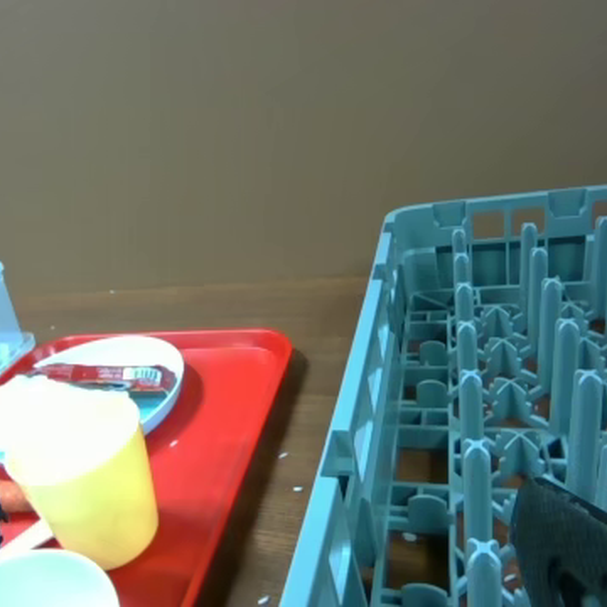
A stop to keep the cup from being dragged toward the gripper should go on which side of the cup, left or right, in the camera's view? Right
Would a gripper starting at the left edge of the image have more or less risk of hitting the cup than one at the right edge? More
